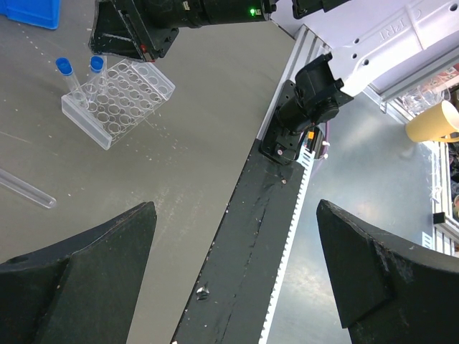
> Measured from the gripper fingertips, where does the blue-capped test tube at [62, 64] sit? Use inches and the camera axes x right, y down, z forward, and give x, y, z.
(-7.1, -5.2, 5.6)
